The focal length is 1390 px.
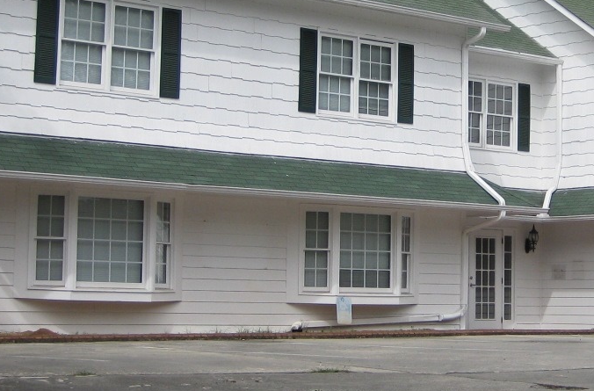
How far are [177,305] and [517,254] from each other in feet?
31.1

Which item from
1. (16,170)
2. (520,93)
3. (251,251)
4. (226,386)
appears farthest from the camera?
(520,93)

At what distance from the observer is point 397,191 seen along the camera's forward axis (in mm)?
25193

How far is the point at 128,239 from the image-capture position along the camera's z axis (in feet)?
74.8

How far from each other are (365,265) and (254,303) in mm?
2544

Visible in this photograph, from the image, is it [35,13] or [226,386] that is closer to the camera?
[226,386]

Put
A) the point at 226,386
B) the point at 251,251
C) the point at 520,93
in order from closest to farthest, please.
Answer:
the point at 226,386 < the point at 251,251 < the point at 520,93

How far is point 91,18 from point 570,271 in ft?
41.4

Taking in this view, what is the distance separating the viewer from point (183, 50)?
23548 millimetres

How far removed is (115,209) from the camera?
22642 millimetres

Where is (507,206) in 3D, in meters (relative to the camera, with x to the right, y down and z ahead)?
(4.12, 0.24, 27.10)

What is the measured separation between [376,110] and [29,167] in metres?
7.62

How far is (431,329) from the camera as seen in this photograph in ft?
87.1

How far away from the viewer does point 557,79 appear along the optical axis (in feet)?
100.0

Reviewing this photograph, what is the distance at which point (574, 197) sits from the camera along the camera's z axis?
29.2m

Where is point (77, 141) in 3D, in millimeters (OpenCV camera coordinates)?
(-3407, -867, 22229)

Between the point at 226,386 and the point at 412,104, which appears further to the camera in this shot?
the point at 412,104

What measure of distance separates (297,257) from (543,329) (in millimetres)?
7437

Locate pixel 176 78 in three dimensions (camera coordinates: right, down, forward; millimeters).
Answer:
(-2005, -1956, 23438)

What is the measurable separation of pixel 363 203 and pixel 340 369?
9671 millimetres

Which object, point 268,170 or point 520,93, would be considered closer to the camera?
point 268,170

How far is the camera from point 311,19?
25092mm

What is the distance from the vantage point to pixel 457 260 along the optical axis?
27427 millimetres
